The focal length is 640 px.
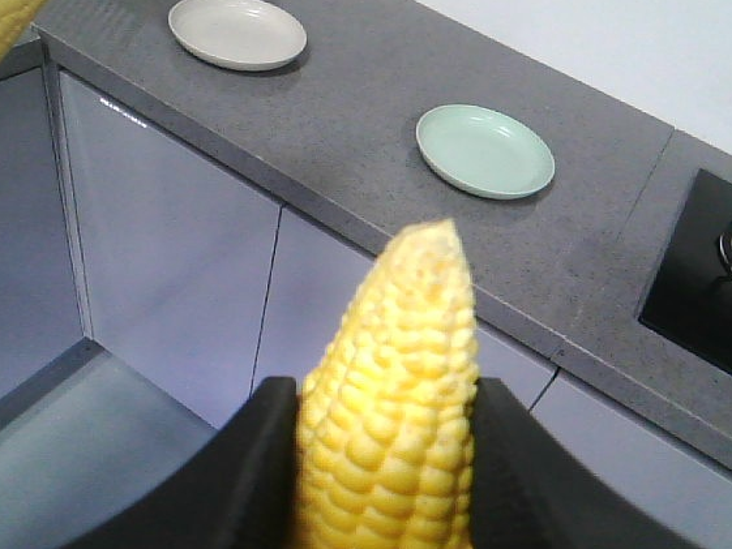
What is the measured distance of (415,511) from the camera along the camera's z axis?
112mm

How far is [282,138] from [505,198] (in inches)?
11.67

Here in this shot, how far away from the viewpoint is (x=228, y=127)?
0.823m

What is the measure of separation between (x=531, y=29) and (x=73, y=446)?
1253mm

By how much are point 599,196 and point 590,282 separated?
184mm

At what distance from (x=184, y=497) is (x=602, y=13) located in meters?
1.153

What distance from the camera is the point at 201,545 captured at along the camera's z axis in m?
0.067

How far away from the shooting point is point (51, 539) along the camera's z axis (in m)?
1.291

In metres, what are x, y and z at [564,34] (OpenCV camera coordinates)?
(0.343, -0.415, 1.102)

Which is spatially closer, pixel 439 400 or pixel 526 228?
pixel 439 400

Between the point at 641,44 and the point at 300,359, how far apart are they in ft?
2.475

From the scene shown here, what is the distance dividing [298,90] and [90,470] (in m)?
0.957

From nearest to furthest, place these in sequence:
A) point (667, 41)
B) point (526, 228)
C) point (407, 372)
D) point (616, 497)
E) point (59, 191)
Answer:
point (616, 497), point (407, 372), point (526, 228), point (667, 41), point (59, 191)

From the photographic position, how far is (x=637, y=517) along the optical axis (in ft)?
0.246

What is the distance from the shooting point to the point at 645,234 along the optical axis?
0.858 metres

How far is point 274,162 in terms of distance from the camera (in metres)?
0.797

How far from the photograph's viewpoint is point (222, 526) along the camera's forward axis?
0.071m

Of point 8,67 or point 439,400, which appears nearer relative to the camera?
point 439,400

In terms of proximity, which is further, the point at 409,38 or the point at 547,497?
the point at 409,38

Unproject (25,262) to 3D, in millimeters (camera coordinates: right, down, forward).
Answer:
(-588, -21, 1142)

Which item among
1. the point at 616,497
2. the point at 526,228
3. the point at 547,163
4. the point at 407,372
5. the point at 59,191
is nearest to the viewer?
the point at 616,497

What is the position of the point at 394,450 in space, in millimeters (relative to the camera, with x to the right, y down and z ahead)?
(5, 29, 108)

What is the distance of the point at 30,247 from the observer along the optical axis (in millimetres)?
1130
